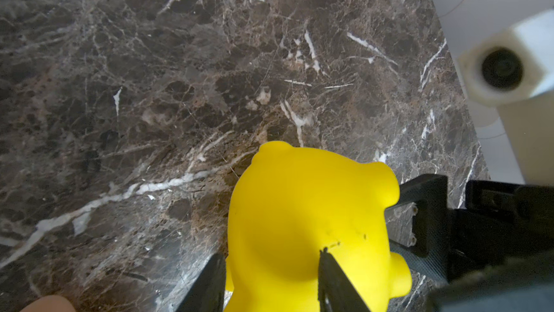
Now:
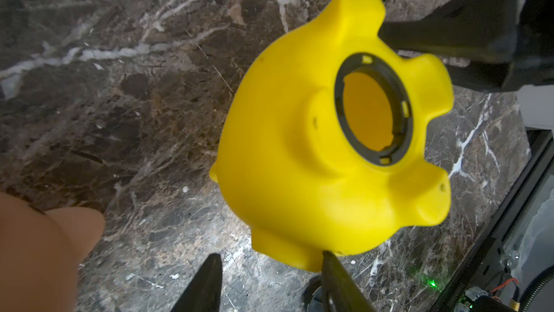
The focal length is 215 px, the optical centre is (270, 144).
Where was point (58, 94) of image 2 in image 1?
[117, 225]
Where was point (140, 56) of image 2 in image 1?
[185, 184]
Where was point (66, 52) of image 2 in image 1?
[127, 189]
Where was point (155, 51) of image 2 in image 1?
[197, 178]
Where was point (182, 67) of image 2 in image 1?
[218, 189]
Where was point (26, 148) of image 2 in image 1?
[86, 275]
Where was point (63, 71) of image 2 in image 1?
[123, 205]
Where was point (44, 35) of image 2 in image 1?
[111, 177]
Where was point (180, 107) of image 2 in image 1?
[214, 223]
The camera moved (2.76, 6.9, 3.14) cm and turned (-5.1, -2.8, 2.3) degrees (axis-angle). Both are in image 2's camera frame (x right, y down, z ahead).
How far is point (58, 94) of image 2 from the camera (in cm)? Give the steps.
In image 1: (117, 225)
Lens distortion: small, but non-square pixels can throw off triangulation
Depth ≈ 12.3 cm
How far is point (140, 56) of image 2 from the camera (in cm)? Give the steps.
In image 1: (185, 184)
Lens distortion: small, but non-square pixels can throw off triangulation
Depth ≈ 13.8 cm
